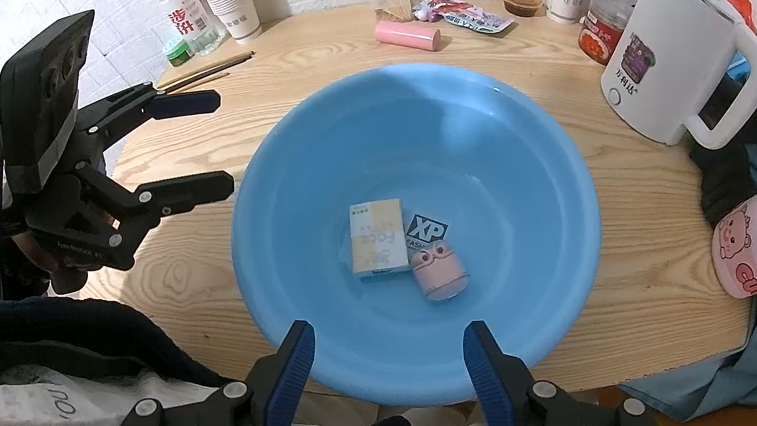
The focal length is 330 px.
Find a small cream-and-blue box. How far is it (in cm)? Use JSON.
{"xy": [379, 239], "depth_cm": 26.1}
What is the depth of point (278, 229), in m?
0.23
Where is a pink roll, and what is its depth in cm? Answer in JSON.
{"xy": [408, 36], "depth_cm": 37.7}
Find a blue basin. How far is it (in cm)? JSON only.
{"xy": [335, 133], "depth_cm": 25.9}
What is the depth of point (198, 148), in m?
0.39
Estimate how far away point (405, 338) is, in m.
0.24
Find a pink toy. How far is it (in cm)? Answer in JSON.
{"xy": [438, 276], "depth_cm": 24.9}
